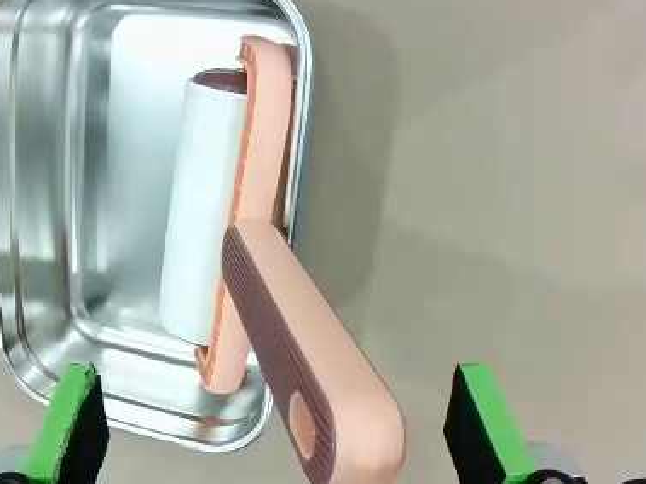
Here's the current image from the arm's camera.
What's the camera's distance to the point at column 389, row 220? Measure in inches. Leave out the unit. 10.1
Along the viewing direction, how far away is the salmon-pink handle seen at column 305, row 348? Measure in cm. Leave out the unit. 13.4
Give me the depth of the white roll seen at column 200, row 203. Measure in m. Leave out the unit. 0.221
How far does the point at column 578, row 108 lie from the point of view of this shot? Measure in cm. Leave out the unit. 23.0
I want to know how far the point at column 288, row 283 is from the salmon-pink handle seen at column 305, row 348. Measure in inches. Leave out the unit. 1.1
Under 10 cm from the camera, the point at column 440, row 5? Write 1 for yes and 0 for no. 0
